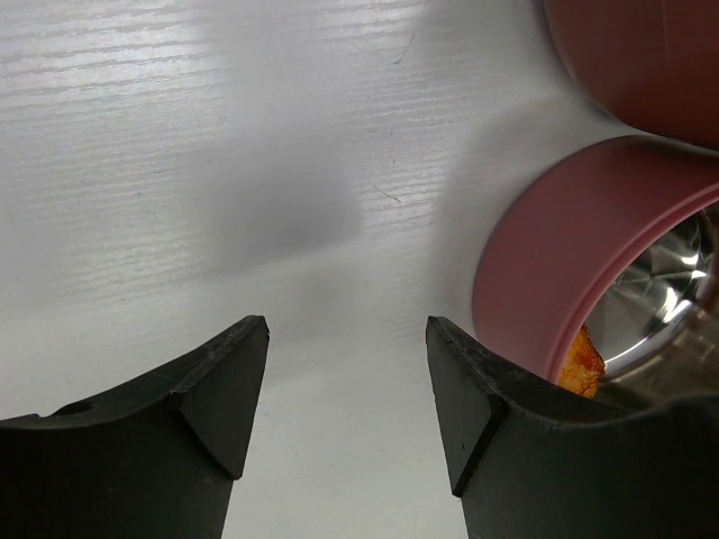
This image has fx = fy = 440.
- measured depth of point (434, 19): 15.9 cm.
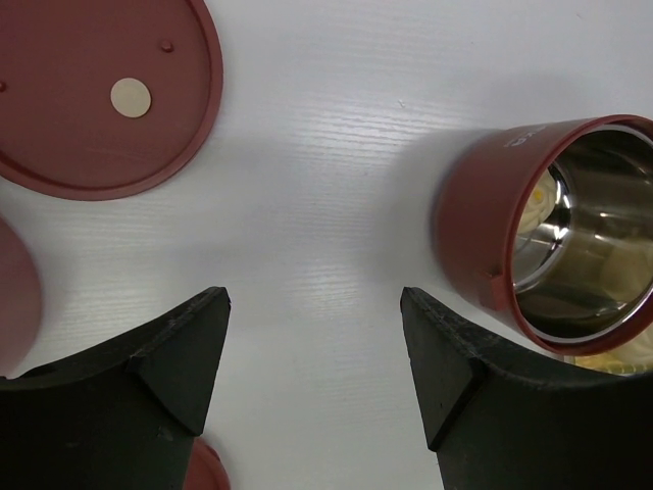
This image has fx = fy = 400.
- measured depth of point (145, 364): 8.3 cm.
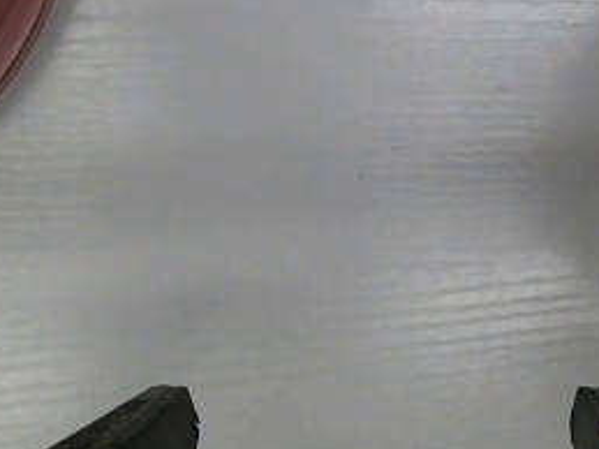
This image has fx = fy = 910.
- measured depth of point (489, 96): 23.3 cm.
